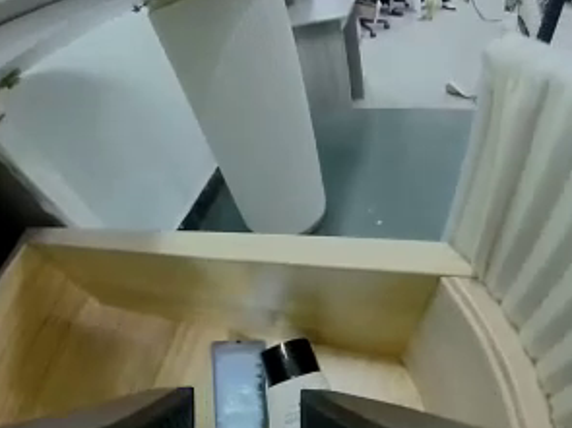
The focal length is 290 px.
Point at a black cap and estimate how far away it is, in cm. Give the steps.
Position in the image: (286, 361)
Edge pixels: (264, 369), (313, 352)
Size in pixels = √((313 − 264)² + (369 − 352)²) = 52 px
Actual size ≈ 3.1 cm
Distance = focal length × actual size / size in pixels = 290 × 3.1 / 52 = 17.3 cm
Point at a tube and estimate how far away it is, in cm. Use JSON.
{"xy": [235, 361], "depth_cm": 18.8}
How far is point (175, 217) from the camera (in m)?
1.007
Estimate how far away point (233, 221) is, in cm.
105.4
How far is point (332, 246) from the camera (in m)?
0.118
